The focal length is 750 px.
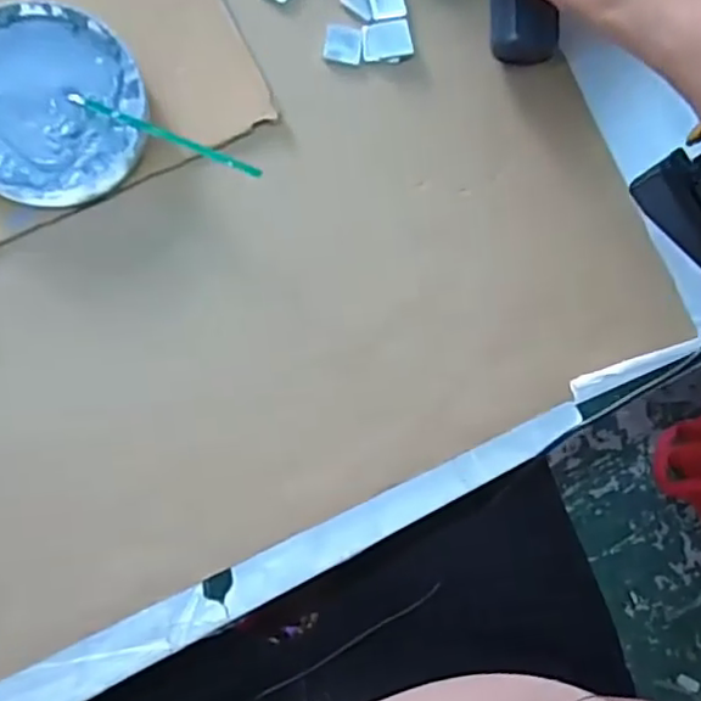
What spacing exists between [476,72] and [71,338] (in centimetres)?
27.0

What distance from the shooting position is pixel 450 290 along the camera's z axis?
0.426 meters

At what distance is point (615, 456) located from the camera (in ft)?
3.738

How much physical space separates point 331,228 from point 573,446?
32.80 inches

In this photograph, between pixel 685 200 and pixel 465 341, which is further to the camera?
pixel 465 341

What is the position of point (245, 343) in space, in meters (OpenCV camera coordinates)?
(-0.057, -0.002, 0.434)

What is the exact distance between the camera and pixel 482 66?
0.438m

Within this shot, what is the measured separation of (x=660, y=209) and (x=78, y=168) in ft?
0.982

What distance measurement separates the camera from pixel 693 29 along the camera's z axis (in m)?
0.316

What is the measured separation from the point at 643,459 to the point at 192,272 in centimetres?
92.7

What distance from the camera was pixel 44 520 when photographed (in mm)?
413

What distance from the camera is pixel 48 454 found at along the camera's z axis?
419mm

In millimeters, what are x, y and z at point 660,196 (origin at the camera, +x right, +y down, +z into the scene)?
(155, -75, 366)

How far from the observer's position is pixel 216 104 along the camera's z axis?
1.398 ft

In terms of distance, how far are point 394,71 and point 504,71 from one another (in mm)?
63

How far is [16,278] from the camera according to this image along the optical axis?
420 mm

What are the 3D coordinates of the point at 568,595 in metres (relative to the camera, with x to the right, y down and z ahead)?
(0.166, 0.186, 0.536)

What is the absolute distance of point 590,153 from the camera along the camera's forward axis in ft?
1.429

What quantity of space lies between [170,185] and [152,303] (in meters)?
0.064

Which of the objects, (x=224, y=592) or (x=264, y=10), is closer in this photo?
(x=224, y=592)
